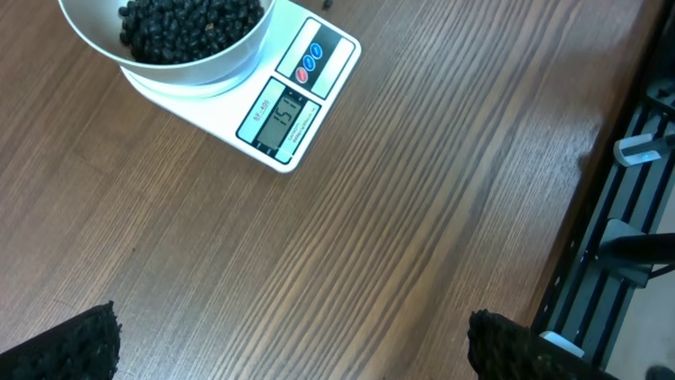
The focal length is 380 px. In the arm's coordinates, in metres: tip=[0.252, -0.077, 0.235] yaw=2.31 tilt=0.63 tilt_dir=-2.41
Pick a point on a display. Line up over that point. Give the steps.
Display: pixel (282, 115)
Going straight down, the gripper lands at: (300, 279)
Gap right in the image ~ -0.017 m
Gap up in the image ~ 0.147 m
Image right, in the arm's axes = (cos(yaw), sin(yaw)) = (cos(2.31), sin(2.31)) = (-0.674, 0.739)
Image up, in the arm's axes = (-sin(yaw), cos(yaw)) = (-0.739, -0.674)
Move = gap right * image right + gap up * image up = -0.017 * (-0.674, 0.739) + 0.147 * (-0.739, -0.674) = (-0.097, -0.112) m
Target = tip + move = (0.252, -0.077) + (-0.097, -0.112) = (0.155, -0.189) m
Distance to move = sqrt((-0.097)**2 + (-0.112)**2) = 0.148 m
Lined up before the move (within 0.02 m)? 0.148 >= 0.02, so no
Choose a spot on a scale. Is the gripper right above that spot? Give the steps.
Scale: pixel (330, 70)
Going straight down, the gripper lands at: (300, 279)
Gap right in the image ~ 0.026 m
Gap up in the image ~ 0.195 m
Image right, in the arm's axes = (cos(yaw), sin(yaw)) = (cos(2.31), sin(2.31)) = (-0.674, 0.739)
Image up, in the arm's axes = (-sin(yaw), cos(yaw)) = (-0.739, -0.674)
Move = gap right * image right + gap up * image up = 0.026 * (-0.674, 0.739) + 0.195 * (-0.739, -0.674) = (-0.162, -0.112) m
Target = tip + move = (0.252, -0.077) + (-0.162, -0.112) = (0.090, -0.189) m
Distance to move = sqrt((-0.162)**2 + (-0.112)**2) = 0.197 m
Lined up (within 0.02 m)? 0.197 >= 0.02, so no
